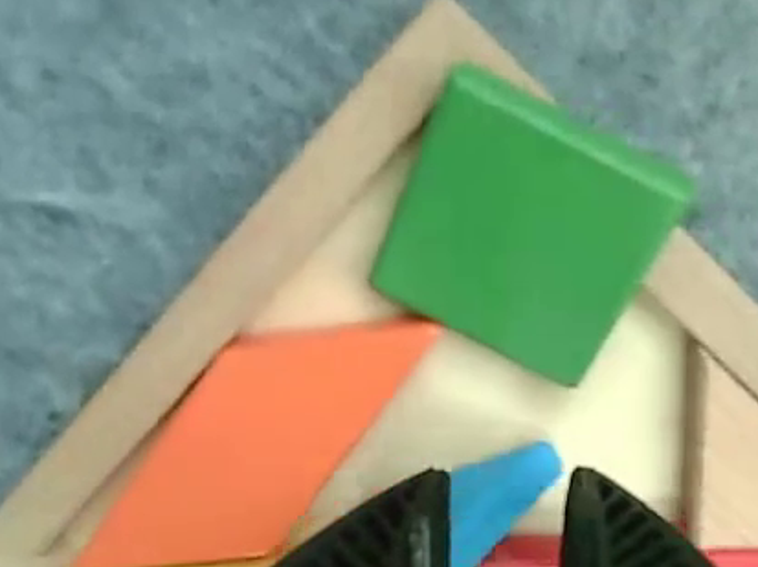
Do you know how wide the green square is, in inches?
1.4
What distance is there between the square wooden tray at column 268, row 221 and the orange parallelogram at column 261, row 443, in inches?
1.4
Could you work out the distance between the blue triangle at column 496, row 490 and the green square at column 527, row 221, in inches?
1.6
